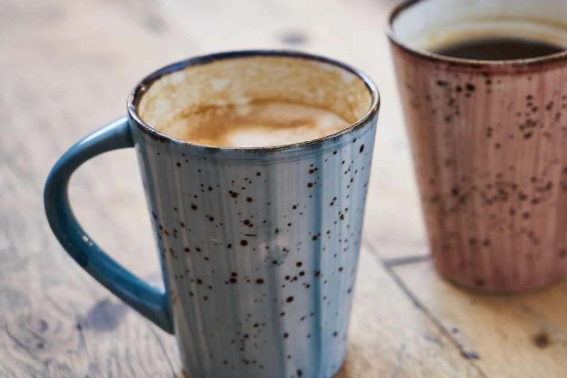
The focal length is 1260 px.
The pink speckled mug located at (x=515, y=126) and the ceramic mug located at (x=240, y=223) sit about one hundred nineteen millimetres from each other.
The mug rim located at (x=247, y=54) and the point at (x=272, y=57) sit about ten millimetres from each other.
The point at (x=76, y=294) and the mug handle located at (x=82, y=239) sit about sixty-seven millimetres from each other.
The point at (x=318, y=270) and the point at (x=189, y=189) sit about fifty-seven millimetres from each other.
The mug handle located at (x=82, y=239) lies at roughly four hundred fifty-seven millimetres from the camera.
